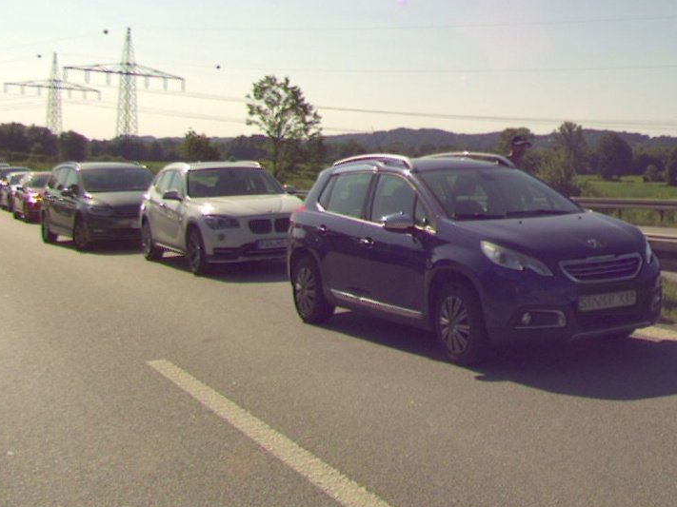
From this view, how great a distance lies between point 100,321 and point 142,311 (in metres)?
0.50

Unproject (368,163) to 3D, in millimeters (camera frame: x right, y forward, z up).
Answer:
(288, 8672, 791)

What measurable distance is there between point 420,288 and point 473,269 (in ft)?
2.44

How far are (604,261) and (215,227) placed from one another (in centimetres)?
774

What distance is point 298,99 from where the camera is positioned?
75.0m

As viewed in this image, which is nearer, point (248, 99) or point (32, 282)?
point (32, 282)

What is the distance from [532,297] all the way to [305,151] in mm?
67619

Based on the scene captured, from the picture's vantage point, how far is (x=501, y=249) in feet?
21.6

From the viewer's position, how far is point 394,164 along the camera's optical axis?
8223mm

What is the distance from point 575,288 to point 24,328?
563 cm

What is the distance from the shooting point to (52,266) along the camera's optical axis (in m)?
16.5

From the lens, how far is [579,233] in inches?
267

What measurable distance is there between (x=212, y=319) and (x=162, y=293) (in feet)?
8.22

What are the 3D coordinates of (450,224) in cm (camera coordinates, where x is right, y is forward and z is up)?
(84, 709, 21)

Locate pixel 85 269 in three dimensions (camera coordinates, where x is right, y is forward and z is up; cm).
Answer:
(-377, 1569, -20)

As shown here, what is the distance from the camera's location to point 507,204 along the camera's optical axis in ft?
28.7

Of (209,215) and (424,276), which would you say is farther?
(209,215)

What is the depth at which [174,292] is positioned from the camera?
12.1 m

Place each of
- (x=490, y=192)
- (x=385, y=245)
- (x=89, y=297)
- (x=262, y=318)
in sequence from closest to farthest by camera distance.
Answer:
(x=385, y=245)
(x=490, y=192)
(x=262, y=318)
(x=89, y=297)

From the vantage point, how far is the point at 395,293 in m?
7.72

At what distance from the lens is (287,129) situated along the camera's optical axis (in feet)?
250

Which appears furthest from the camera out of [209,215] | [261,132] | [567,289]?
[261,132]

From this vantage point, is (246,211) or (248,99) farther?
(248,99)
